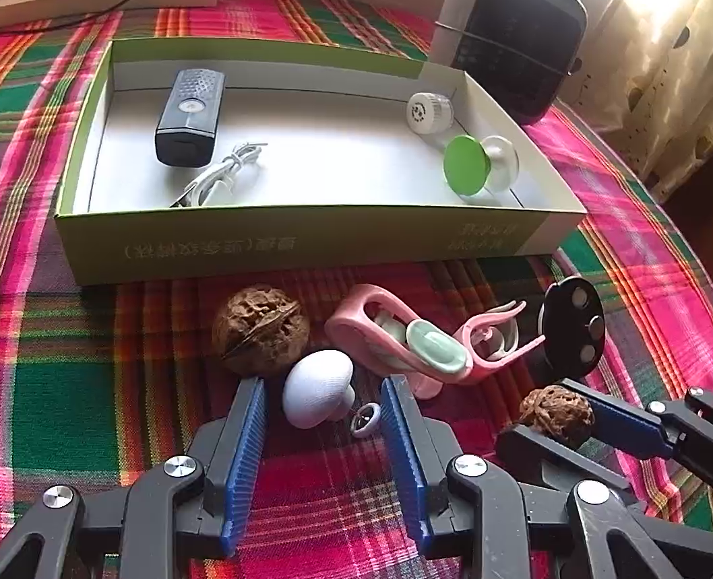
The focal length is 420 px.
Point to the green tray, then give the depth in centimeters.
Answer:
(309, 245), 14.8 centimeters

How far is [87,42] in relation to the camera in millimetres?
232

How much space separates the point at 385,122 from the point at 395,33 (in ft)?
0.790

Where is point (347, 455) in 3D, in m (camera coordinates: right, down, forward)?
(-0.002, 0.053, 0.124)

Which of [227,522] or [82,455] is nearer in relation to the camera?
[227,522]

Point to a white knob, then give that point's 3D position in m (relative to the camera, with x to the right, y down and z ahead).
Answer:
(317, 388), at (-0.011, 0.027, 0.113)

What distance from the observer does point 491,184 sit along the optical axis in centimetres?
22.5

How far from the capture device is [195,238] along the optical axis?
0.126 metres

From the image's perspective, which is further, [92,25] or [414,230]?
[92,25]

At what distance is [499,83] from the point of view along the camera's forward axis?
0.931ft

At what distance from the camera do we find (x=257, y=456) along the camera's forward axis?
0.097 meters

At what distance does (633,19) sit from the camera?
514 mm

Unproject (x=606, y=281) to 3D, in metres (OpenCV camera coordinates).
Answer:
(0.160, -0.004, 0.231)

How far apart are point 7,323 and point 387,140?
0.217 metres

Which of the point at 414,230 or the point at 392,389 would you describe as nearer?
the point at 392,389

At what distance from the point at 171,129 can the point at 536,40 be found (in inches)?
10.65

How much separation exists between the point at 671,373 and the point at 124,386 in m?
0.288

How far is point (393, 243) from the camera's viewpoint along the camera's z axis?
6.46 inches

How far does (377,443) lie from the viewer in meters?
0.130
